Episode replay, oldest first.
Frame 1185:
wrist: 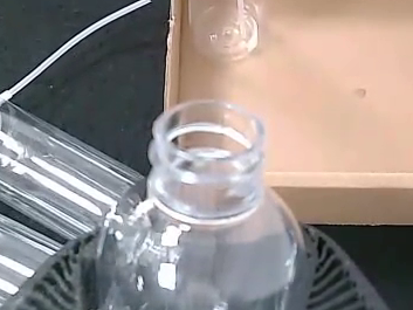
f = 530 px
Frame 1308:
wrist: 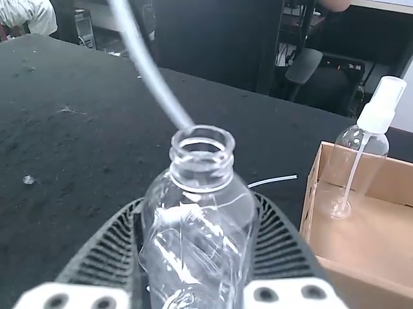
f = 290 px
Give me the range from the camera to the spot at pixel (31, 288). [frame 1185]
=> approx. 104 millimetres
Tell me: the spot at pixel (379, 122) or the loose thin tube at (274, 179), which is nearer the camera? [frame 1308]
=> the spot at pixel (379, 122)
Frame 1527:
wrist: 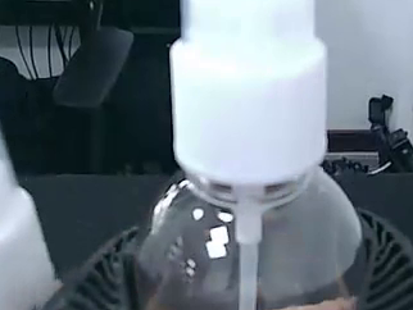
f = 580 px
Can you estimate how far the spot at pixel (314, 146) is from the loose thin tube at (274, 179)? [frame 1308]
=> approx. 91 millimetres
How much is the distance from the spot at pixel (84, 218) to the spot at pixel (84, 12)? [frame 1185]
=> approx. 128 millimetres
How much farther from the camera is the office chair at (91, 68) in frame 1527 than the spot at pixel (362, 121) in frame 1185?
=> 491 millimetres
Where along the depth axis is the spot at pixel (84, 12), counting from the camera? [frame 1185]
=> approx. 309 millimetres
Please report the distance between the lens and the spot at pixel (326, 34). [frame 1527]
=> approx. 1658 millimetres
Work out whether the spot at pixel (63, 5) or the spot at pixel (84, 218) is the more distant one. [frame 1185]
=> the spot at pixel (63, 5)
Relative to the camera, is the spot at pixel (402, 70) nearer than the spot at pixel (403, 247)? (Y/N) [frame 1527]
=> N
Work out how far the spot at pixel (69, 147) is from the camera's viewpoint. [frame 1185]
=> approx. 265 millimetres
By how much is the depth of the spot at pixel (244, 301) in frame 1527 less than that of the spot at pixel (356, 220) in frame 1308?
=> 210 millimetres
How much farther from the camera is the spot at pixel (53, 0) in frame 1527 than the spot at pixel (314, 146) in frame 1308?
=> 620 millimetres
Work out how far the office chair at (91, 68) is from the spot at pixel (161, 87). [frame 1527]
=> approx. 282 millimetres
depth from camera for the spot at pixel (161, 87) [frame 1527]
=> approx. 1062 millimetres
